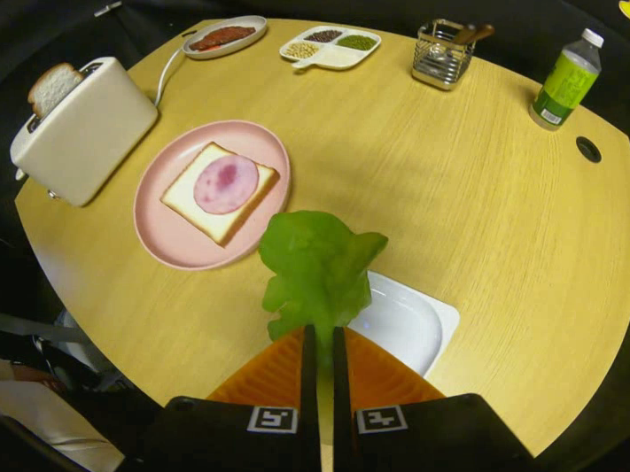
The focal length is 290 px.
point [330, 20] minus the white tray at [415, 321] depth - 25.6 centimeters
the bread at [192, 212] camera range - 29.3 centimeters
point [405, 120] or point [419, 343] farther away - point [405, 120]
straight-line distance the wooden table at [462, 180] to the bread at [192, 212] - 30.7 centimeters
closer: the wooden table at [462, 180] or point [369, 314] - point [369, 314]
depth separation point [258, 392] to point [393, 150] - 23.9 centimeters
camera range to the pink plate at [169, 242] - 30.4 centimeters
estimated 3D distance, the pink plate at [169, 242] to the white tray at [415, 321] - 27.6 centimeters
